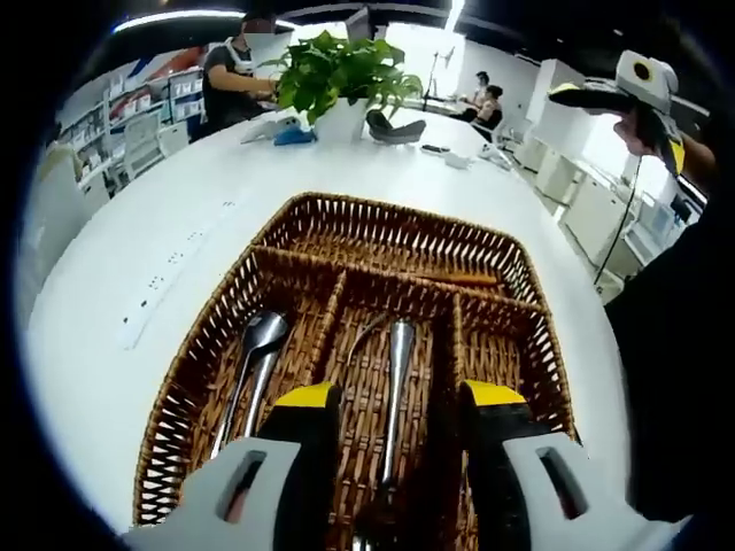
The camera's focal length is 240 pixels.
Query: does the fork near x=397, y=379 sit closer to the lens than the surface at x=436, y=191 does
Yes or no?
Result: yes
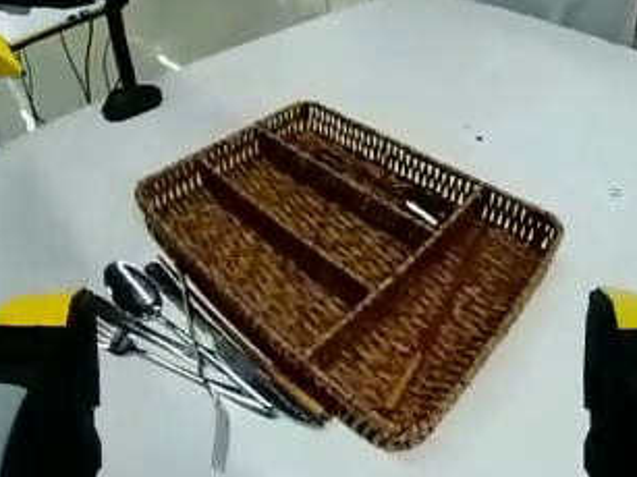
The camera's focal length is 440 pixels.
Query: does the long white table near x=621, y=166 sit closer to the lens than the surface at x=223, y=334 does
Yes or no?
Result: no
